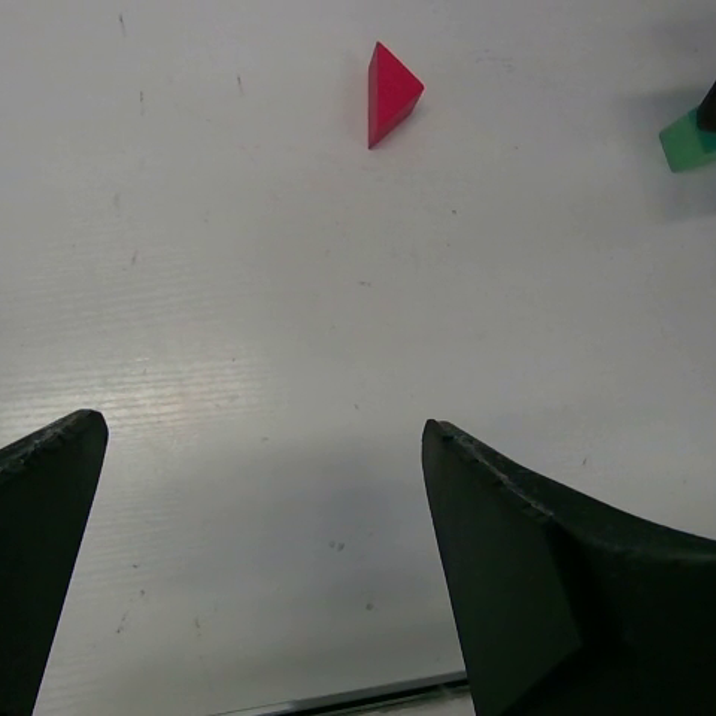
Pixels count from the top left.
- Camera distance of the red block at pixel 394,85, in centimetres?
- 35.5 centimetres
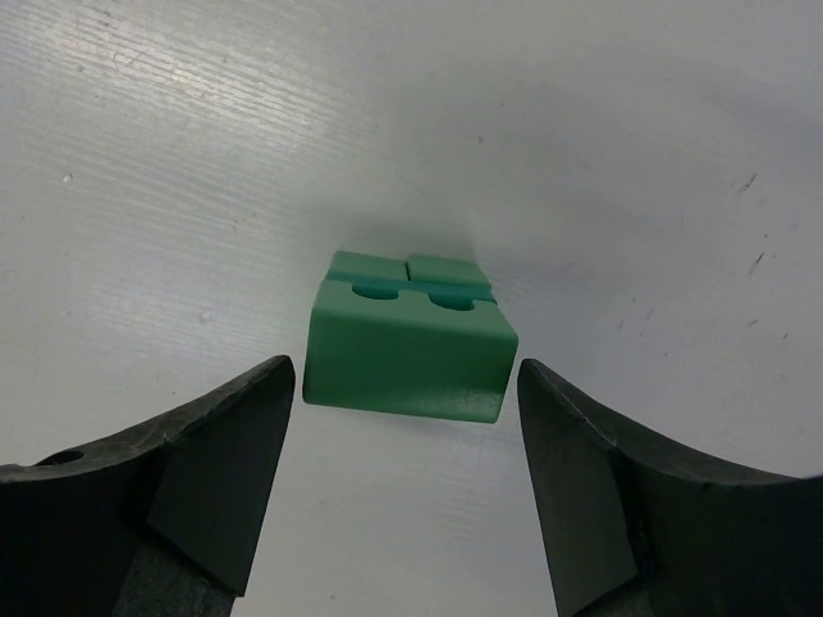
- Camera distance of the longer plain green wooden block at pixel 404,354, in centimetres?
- 14.1 centimetres
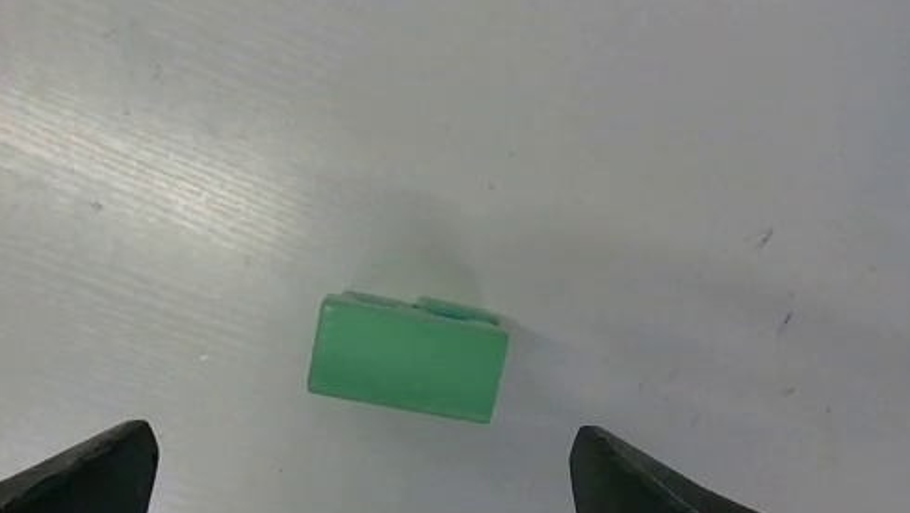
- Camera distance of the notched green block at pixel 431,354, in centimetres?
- 22.6 centimetres
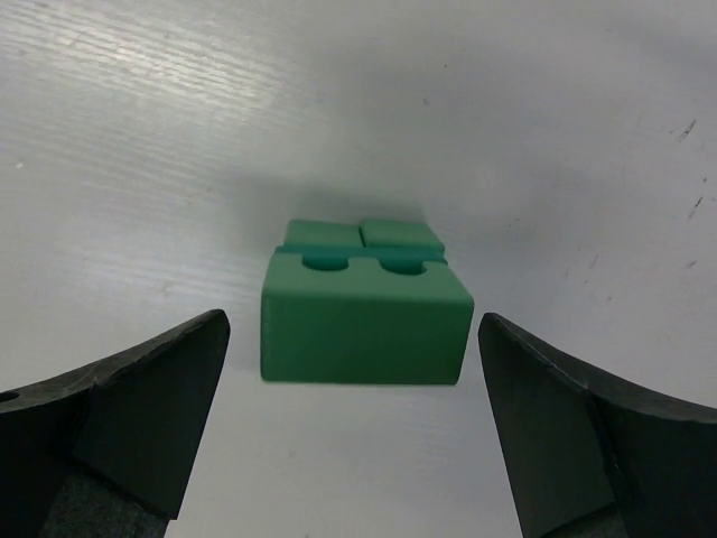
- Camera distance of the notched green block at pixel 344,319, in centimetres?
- 12.0 centimetres
